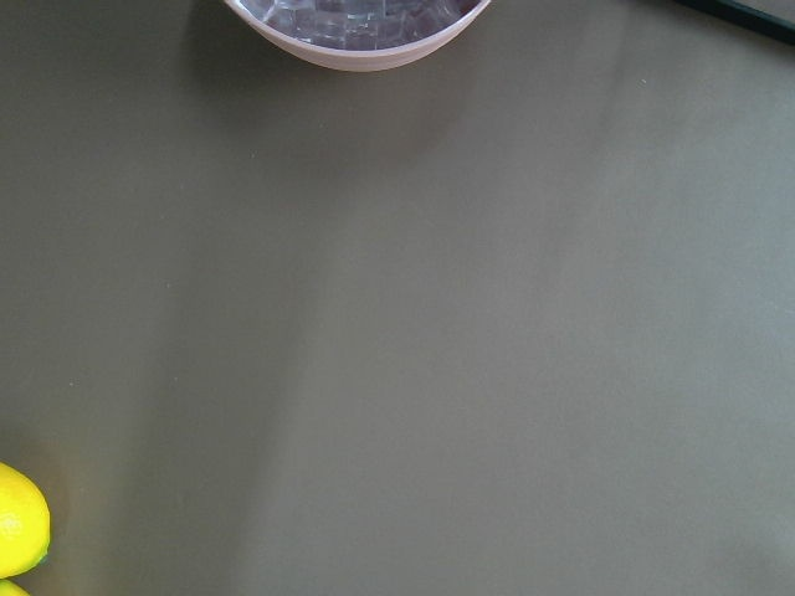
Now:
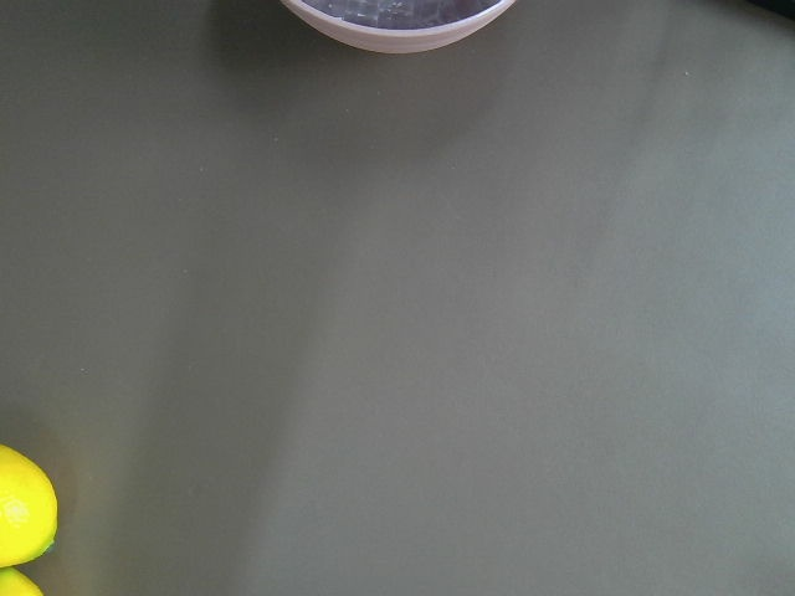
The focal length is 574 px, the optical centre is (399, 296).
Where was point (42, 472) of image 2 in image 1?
[34, 485]
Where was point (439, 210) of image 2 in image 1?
[412, 219]
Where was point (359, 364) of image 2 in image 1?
[340, 369]
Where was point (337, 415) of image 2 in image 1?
[320, 420]
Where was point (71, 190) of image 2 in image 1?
[55, 211]
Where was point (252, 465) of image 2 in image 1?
[239, 471]
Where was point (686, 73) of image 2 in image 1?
[644, 81]
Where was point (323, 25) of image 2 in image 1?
[292, 48]
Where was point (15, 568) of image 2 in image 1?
[9, 579]
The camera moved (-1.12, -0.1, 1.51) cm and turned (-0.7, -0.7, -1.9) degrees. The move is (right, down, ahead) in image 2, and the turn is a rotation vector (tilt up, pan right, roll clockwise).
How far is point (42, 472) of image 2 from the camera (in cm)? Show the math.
Match in image 1: (34, 485)
Lens distortion: small
Corrected for the turn = (34, 485) rotated by (0.7, 0.7, 1.9) degrees = (39, 464)
Shift in y = 464 - 472 = -8 px, too small to triangulate
Depth by eye ≈ 38.1 cm
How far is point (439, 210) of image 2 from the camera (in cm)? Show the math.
Match in image 1: (412, 219)
Lens distortion: small
Corrected for the turn = (412, 219) rotated by (0.7, 0.7, 1.9) degrees = (422, 212)
Shift in x = 422 - 439 = -17 px
Pixels from centre = 422 - 399 = 23 px
Depth = (focal length × move right - pixels from centre × move ahead) / shift = (574 × (-1.12) - 23 × 1.51) / (-17) = (-642.88 - 34.73) / (-17) = -677.61 / (-17) = 39.9 cm
